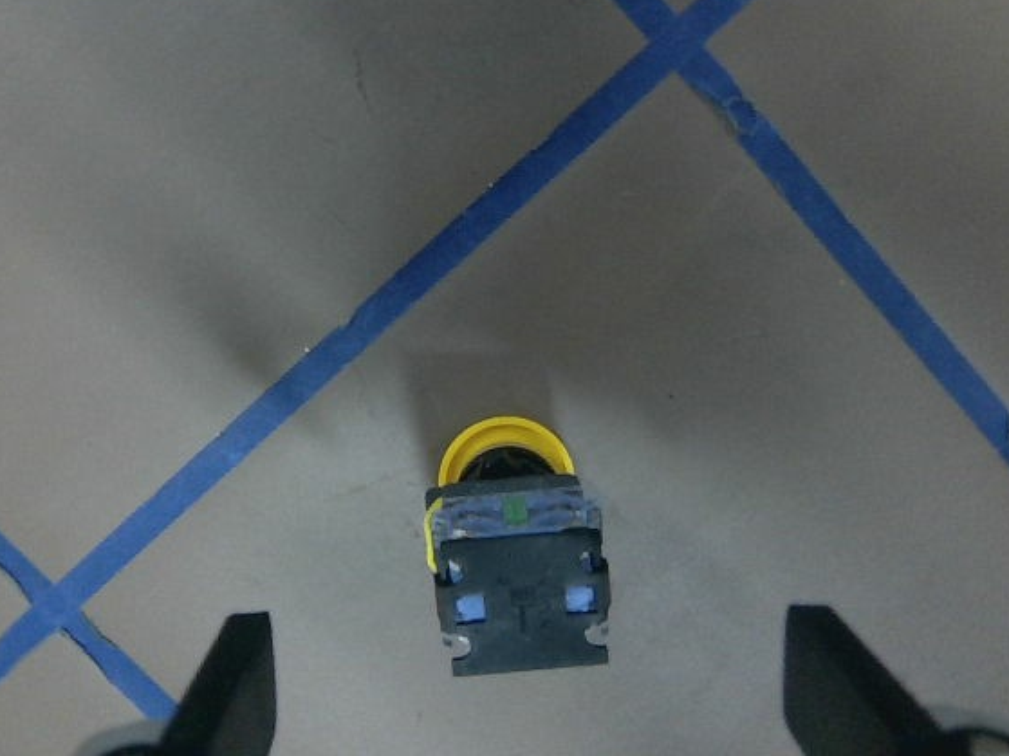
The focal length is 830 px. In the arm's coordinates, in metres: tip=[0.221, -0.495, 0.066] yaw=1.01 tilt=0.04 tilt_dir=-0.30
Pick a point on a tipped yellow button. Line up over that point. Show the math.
Tipped yellow button: at (511, 549)
Spot straight below the gripper: (517, 598)
Error right in the image ≈ -0.001 m
Error up in the image ≈ 0.011 m
Image right, in the arm's axes = (cos(yaw), sin(yaw)) = (cos(1.01), sin(1.01)) = (0.532, 0.847)
Image up, in the arm's axes = (-sin(yaw), cos(yaw)) = (-0.847, 0.532)
Move = error right * image right + error up * image up = -0.001 * (0.532, 0.847) + 0.011 * (-0.847, 0.532) = (-0.010, 0.005) m
New position = tip + move = (0.221, -0.495) + (-0.010, 0.005) = (0.211, -0.490) m
Length of the move = sqrt((-0.010)^2 + 0.005^2) = 0.011 m
Lined up before moving (within 0.02 m)? 0.011 < 0.02, so yes
